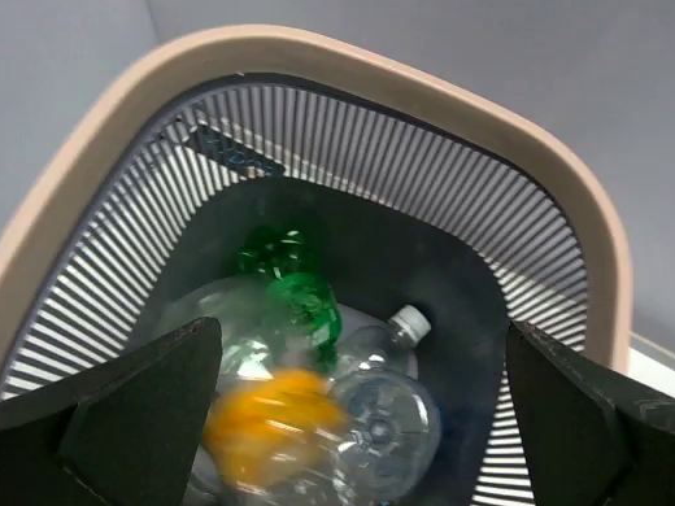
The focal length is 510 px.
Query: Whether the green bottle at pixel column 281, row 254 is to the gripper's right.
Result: no
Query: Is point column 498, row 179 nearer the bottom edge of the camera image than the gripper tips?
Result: no
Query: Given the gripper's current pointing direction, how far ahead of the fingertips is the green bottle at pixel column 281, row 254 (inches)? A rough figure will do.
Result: 7 in
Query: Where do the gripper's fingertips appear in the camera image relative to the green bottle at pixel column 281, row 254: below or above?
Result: below
